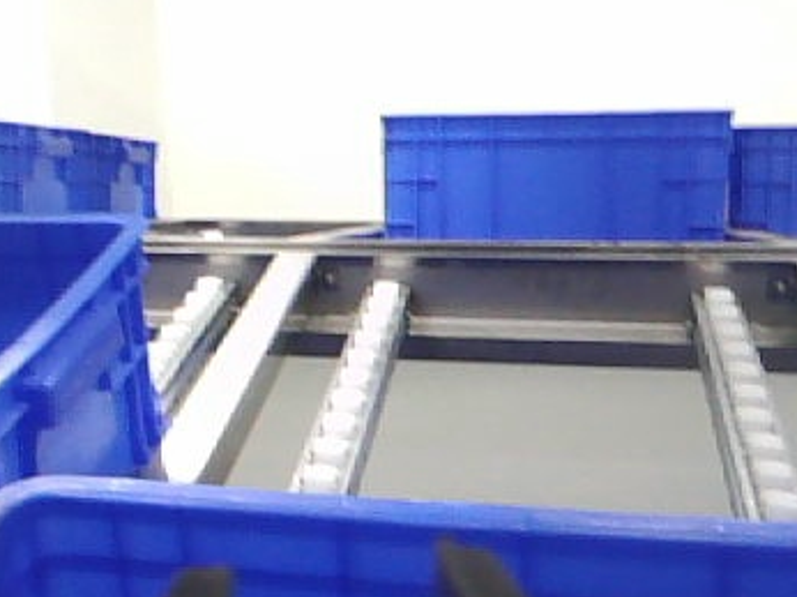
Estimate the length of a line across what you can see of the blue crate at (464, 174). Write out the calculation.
Physical span: about 42.4 cm
Opposite edges: (385, 176), (726, 176)
Apparent span = 726 - 385 = 341 px
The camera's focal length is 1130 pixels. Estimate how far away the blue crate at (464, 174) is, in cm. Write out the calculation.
Depth = focal length * physical span / apparent span = 1130 * 42.4 / 341 = 140.5 cm
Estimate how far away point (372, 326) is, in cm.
101.6
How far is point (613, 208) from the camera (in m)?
1.444
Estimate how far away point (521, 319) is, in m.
1.110
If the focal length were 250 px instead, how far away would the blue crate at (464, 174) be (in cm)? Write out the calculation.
Depth = focal length * physical span / apparent span = 250 * 42.4 / 341 = 31.1 cm
